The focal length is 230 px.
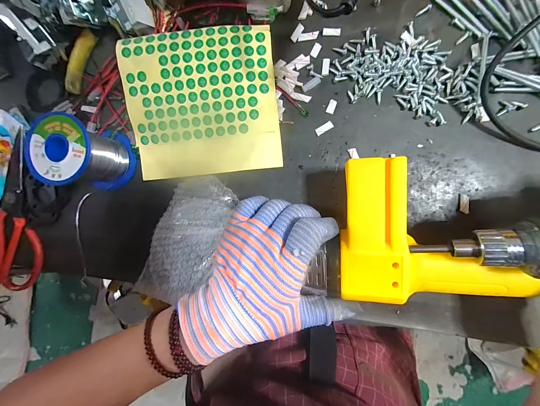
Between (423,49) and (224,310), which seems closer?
(224,310)

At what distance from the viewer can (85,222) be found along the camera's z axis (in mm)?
264

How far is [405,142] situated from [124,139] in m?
0.301

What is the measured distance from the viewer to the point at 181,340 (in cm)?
17.8

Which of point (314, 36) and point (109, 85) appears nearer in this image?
point (314, 36)

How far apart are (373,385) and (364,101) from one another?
30.4 cm

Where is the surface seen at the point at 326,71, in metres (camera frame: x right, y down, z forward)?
(0.057, -0.133, 0.237)

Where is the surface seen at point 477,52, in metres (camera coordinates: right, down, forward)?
(0.192, -0.139, 0.217)

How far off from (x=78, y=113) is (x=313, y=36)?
281 mm

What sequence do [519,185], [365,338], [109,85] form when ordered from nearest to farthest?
[519,185], [109,85], [365,338]

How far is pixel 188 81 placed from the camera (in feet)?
0.765

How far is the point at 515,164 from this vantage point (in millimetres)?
213

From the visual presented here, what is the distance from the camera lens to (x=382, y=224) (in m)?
0.178

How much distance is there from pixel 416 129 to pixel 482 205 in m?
0.093

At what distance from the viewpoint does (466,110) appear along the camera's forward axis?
0.219 metres

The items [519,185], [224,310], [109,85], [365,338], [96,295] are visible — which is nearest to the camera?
[224,310]

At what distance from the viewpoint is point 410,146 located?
0.744ft

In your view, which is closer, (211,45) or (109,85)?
(211,45)

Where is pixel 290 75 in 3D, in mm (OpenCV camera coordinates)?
(21, -130, 240)

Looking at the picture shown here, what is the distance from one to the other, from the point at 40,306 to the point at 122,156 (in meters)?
1.588

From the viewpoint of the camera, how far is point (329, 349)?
0.266 meters

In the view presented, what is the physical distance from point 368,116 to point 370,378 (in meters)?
0.285

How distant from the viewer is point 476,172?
21.7cm
